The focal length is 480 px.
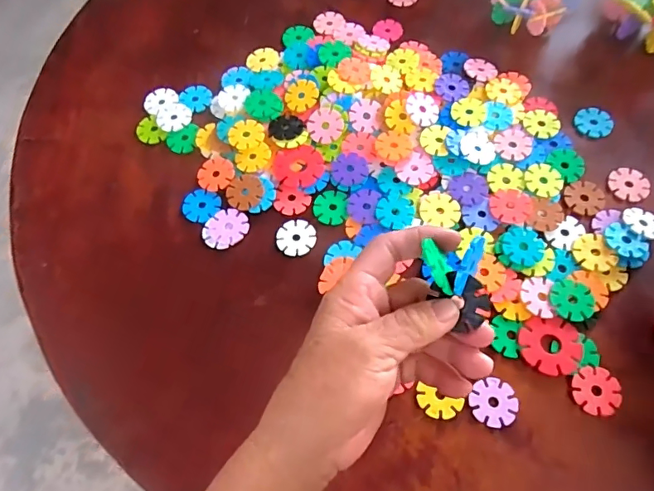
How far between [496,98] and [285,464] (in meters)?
0.36

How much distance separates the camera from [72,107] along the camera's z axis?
455mm

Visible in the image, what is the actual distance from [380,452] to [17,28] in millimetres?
1495

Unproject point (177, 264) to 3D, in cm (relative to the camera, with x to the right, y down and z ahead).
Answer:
(-12.1, 1.6, 38.8)

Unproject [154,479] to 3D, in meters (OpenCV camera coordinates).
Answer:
(-0.116, 0.158, 0.324)

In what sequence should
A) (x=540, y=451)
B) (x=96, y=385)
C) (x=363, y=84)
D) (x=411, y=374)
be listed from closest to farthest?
(x=411, y=374)
(x=540, y=451)
(x=96, y=385)
(x=363, y=84)

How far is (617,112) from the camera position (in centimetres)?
43.1

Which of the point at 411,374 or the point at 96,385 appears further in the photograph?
the point at 96,385

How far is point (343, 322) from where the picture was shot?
24.1 centimetres

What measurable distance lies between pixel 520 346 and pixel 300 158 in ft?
0.75

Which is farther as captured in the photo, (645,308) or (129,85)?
(129,85)

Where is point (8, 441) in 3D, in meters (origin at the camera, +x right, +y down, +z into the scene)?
(-0.556, 0.342, 0.838)

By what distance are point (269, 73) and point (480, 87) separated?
19.8cm

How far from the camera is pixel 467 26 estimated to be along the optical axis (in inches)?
19.18

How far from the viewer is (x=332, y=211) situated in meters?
0.40

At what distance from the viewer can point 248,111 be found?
436 millimetres

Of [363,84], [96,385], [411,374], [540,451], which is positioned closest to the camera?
[411,374]

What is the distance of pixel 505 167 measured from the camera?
0.40 meters

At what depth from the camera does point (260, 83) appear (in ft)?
1.48

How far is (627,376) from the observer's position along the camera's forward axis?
330 millimetres

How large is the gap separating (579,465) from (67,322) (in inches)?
14.85

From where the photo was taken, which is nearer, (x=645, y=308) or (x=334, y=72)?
(x=645, y=308)
